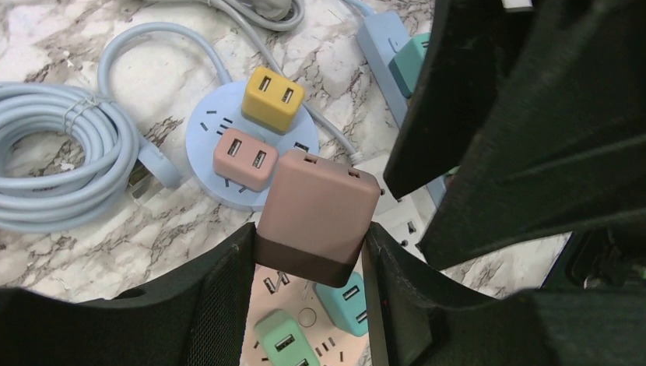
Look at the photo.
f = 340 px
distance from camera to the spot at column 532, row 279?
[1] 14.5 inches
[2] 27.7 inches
[1]
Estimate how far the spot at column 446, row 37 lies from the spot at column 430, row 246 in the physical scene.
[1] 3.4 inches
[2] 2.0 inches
[1]
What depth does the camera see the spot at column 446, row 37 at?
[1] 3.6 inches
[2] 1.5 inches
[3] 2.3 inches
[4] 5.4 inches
[4]
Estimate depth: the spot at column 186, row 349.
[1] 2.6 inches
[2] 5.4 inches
[1]
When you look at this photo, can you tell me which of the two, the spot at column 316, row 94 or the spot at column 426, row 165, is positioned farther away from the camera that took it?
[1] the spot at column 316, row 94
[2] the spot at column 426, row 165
[1]
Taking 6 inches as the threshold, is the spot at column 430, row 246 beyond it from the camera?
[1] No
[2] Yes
[1]
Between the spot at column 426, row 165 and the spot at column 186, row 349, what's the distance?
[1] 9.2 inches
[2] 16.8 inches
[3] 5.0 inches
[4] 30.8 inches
[3]
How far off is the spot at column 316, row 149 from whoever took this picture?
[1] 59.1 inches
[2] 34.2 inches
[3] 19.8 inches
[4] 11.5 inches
[4]
